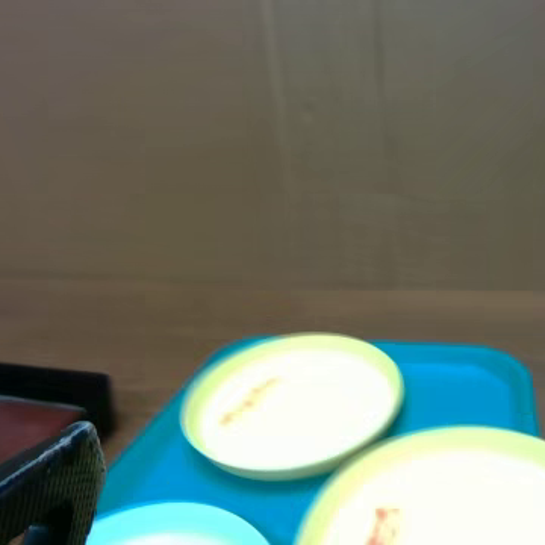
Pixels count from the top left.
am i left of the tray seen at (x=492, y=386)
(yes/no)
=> yes
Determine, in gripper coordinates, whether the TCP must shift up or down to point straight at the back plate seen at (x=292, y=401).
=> down
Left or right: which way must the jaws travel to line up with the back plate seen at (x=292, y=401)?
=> left
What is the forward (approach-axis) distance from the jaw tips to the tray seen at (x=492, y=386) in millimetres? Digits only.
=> 276
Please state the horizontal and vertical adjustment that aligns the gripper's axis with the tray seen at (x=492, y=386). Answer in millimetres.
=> 136 to the right / 198 down
